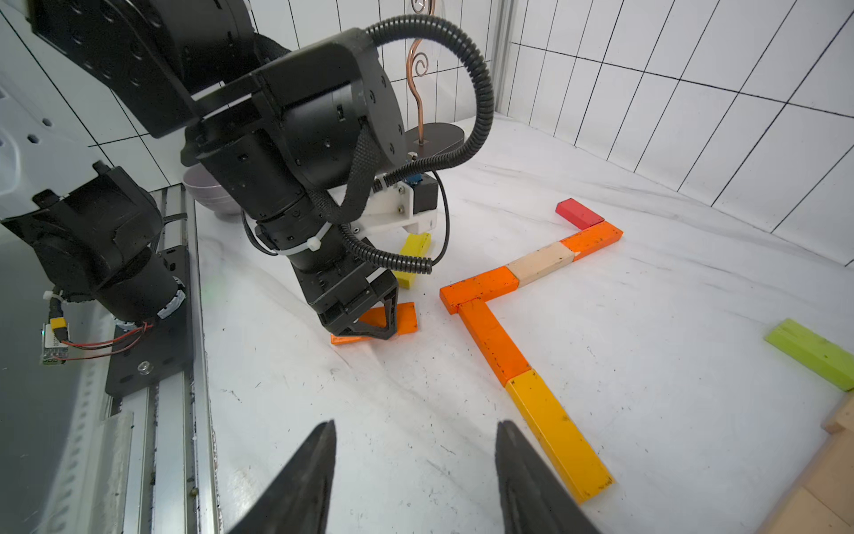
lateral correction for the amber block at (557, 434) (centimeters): right 11.2
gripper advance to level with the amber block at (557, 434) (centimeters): 9.5
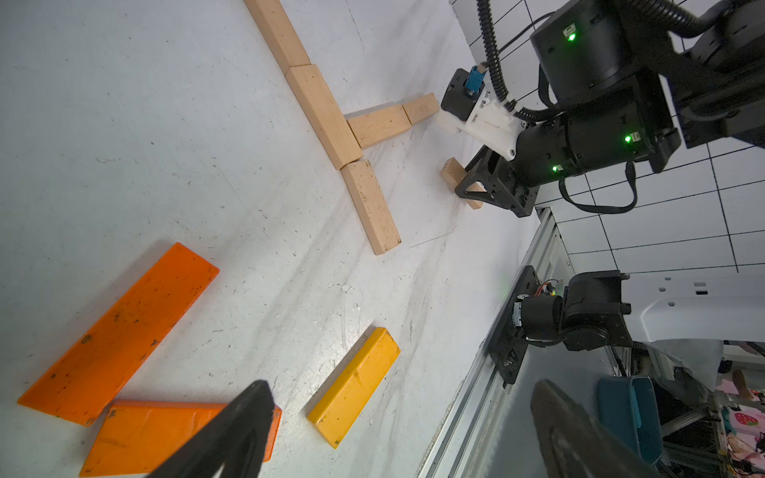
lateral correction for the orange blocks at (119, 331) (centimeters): left 14.5
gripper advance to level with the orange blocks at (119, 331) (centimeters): 4.4
